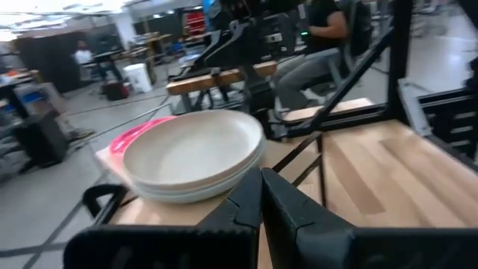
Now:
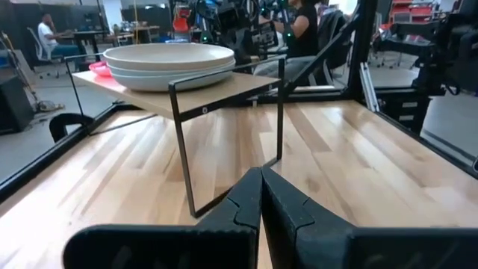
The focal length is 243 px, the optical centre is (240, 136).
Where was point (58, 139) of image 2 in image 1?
[92, 213]
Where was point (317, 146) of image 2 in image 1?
[366, 204]
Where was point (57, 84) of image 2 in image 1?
[85, 108]
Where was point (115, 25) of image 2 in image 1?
[129, 42]
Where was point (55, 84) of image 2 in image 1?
[84, 109]
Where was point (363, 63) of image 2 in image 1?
[402, 80]
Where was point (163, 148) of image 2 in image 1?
hidden
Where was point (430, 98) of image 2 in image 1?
out of view
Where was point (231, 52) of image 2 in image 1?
[258, 130]
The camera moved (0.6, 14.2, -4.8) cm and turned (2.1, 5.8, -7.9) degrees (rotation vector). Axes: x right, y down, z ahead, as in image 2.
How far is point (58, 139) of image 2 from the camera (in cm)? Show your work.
In image 1: (92, 213)
Lens distortion: small
With the camera's turn undone = (92, 213) rotated by (-2.1, -5.8, 7.9) degrees = (43, 204)
Disparity in y = 204 - 139 = 65 px
Pixels from centre = 204 - 136 = 68 px
Depth = (focal length * move down - pixels from centre * move ahead) / disparity = (243 * 14.2 - 68 * (-4.8)) / 65 = (3450.6 - (-326.4)) / 65 = 3777 / 65 = 58.1 cm
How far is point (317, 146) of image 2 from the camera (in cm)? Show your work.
In image 1: (366, 204)
Lens distortion: small
With the camera's turn undone = (366, 204) rotated by (-2.1, -5.8, 7.9) degrees = (327, 225)
Disparity in y = 225 - 146 = 79 px
Pixels from centre = 225 - 136 = 89 px
Depth = (focal length * move down - pixels from centre * move ahead) / disparity = (243 * 14.2 - 89 * (-4.8)) / 79 = (3450.6 - (-427.2)) / 79 = 3877.8 / 79 = 49.1 cm
